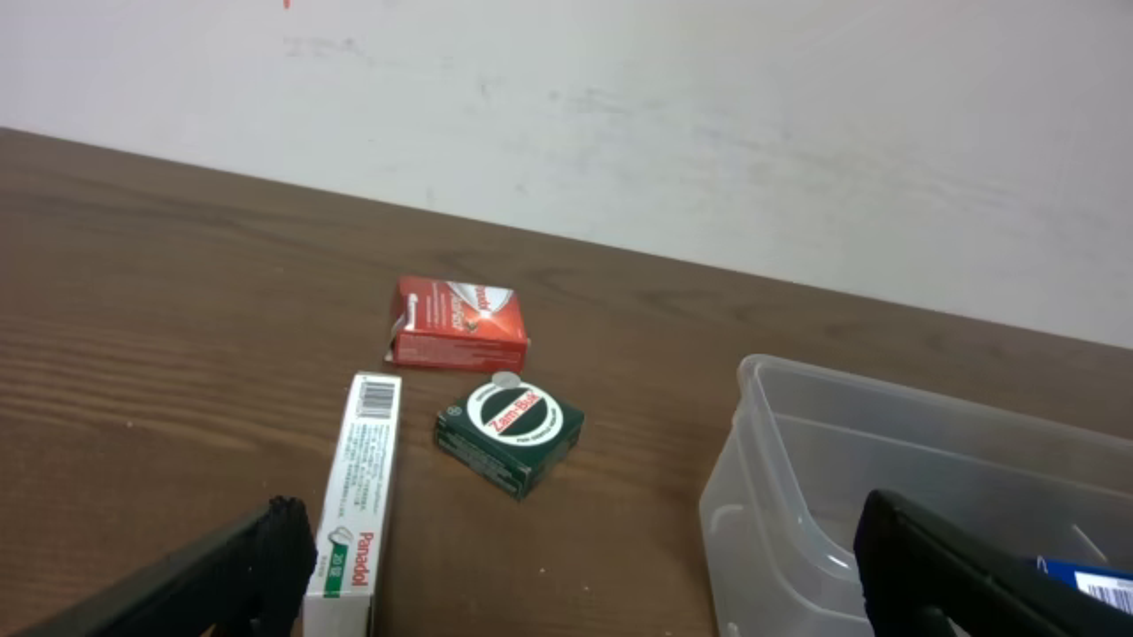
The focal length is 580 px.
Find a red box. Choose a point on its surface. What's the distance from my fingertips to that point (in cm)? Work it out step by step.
Where the fingertips would meet: at (565, 524), depth ~ 9.5 cm
Red box: at (457, 326), depth ~ 38.1 cm
Ahead = object depth - fingertip depth = 38.1 - 9.5 = 28.6 cm
Right of the fingertips ~ -7.4 cm
Down from the fingertips ~ -3.0 cm
Straight-line distance = sqrt(ahead**2 + right**2 + down**2) = sqrt(28.6**2 + (-7.4)**2 + (-3.0)**2) = 29.7 cm
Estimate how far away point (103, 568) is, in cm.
23.1
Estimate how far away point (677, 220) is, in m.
0.62
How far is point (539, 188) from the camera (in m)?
0.59
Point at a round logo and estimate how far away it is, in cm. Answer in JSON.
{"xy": [510, 430], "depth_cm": 32.0}
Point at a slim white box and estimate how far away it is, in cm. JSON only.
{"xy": [360, 505], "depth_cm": 22.6}
